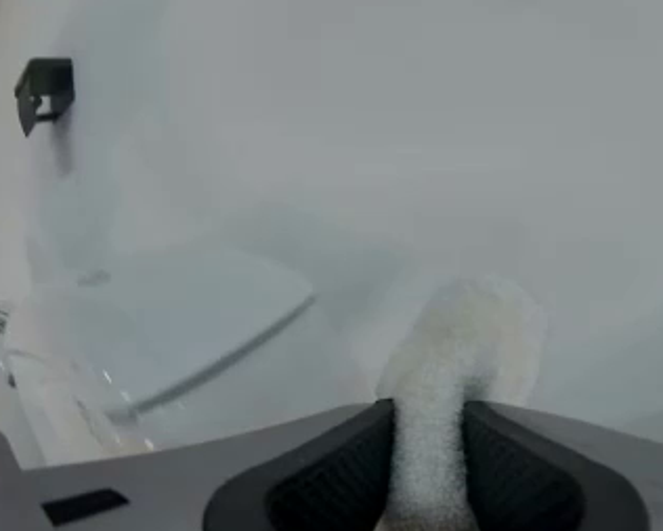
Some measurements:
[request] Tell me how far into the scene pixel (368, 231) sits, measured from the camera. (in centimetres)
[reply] ~41.4 centimetres.
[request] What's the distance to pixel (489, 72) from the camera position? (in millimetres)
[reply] ~283 millimetres.
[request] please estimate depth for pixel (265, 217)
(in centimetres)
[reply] ~48.4 centimetres.
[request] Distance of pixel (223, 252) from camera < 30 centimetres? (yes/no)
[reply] No.
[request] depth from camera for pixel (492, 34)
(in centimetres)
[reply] ~26.7 centimetres.
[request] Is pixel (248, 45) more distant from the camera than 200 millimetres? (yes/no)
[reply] Yes.
